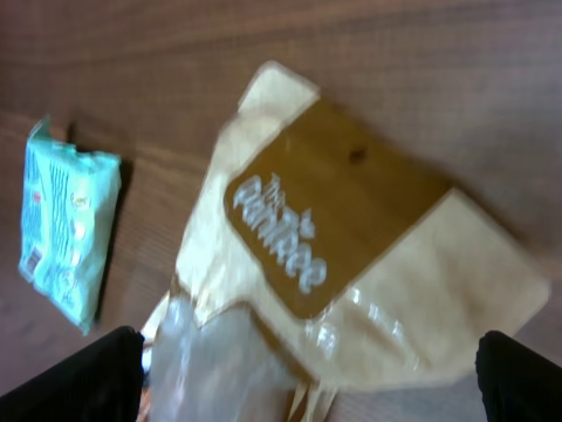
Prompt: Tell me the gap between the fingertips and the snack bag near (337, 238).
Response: 3.8cm

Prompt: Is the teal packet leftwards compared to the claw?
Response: yes

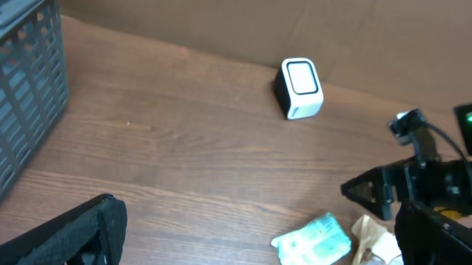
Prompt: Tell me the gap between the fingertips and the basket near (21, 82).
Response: 38.9cm

